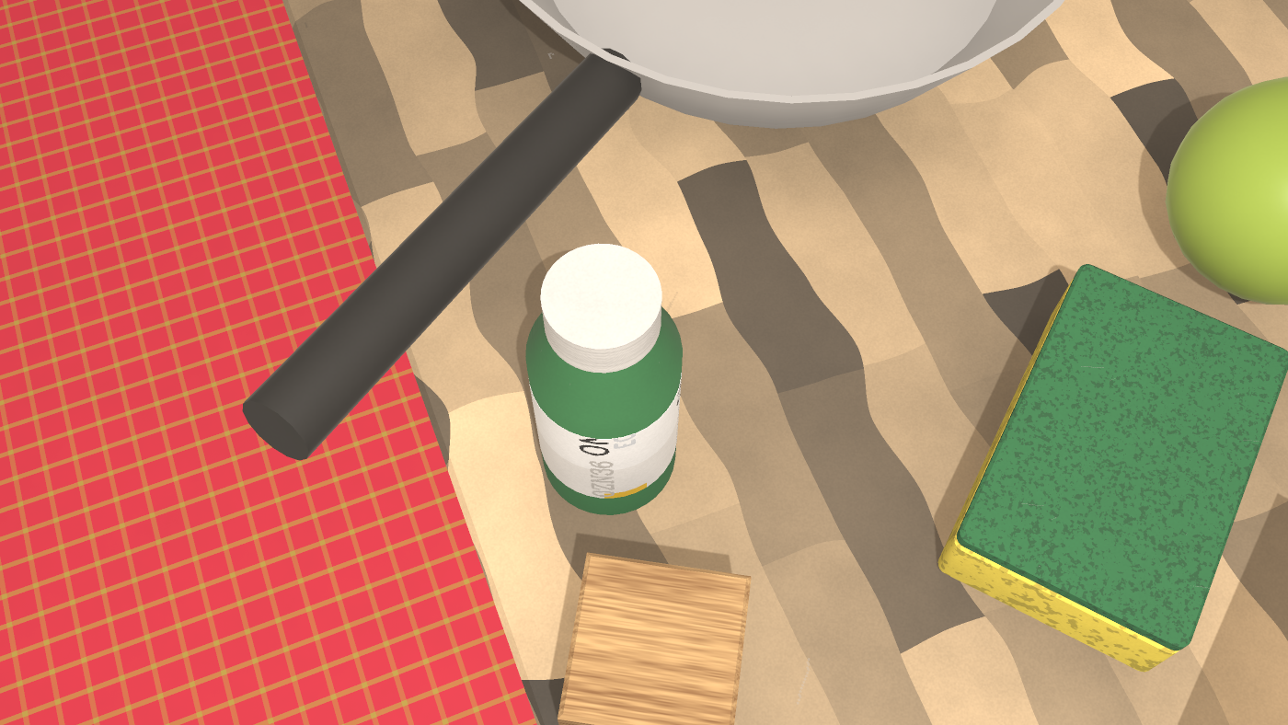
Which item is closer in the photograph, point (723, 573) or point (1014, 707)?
point (723, 573)

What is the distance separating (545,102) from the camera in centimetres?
40.6

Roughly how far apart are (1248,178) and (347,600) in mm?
935

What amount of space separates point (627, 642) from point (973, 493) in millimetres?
115

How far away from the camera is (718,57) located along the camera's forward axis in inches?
18.52

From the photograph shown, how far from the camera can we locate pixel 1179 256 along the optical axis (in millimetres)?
438

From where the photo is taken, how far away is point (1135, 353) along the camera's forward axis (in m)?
0.384

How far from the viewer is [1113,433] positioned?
1.222ft

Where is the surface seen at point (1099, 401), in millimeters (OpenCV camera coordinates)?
(135, 12, 377)

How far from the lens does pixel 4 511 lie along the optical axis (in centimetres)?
119.3

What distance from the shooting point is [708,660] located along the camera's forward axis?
32.9cm

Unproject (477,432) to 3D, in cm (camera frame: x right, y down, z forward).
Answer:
(-5.3, 2.2, 40.7)

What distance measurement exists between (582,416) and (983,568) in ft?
0.419

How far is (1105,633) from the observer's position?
36.2cm

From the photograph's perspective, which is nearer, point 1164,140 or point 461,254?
point 461,254

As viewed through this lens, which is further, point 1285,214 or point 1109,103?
point 1109,103

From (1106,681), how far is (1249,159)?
162mm

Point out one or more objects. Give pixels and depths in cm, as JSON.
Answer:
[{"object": "bottle", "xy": [605, 380], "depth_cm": 32.2}]
